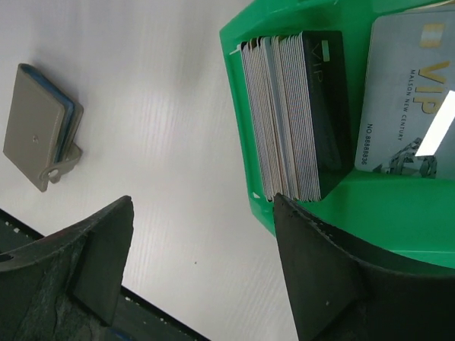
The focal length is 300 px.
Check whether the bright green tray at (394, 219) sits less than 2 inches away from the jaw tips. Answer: no
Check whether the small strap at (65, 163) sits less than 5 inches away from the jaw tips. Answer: no
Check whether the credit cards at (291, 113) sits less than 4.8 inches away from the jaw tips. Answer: yes
